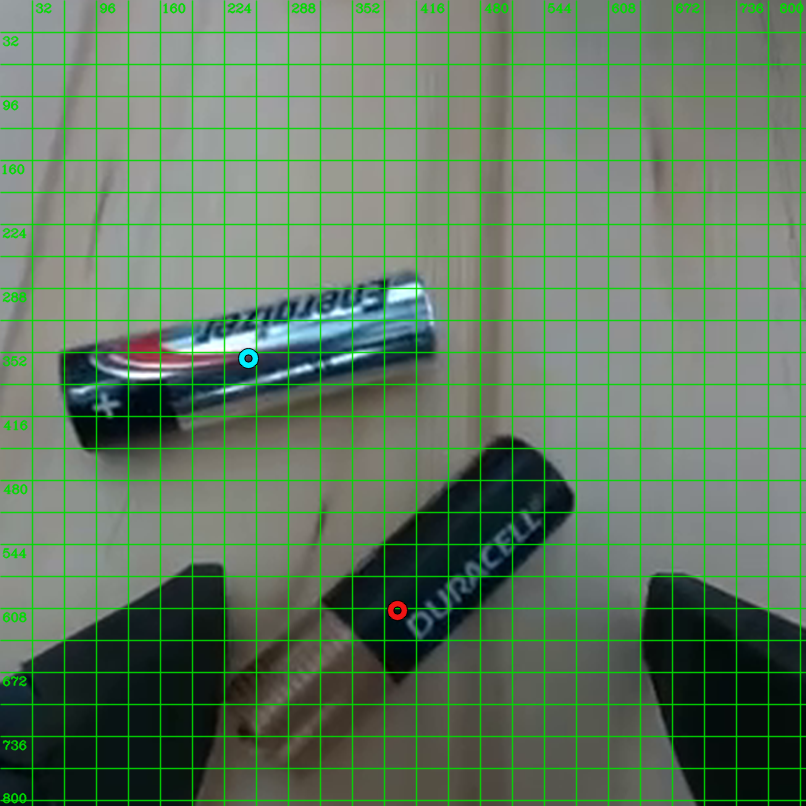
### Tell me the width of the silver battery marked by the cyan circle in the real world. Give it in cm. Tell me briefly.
About 1.3 cm across.

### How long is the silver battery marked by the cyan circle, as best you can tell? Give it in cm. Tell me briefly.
4.9 cm.

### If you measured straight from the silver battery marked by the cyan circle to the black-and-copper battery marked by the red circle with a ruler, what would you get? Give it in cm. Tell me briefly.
Just about 3.7 cm.

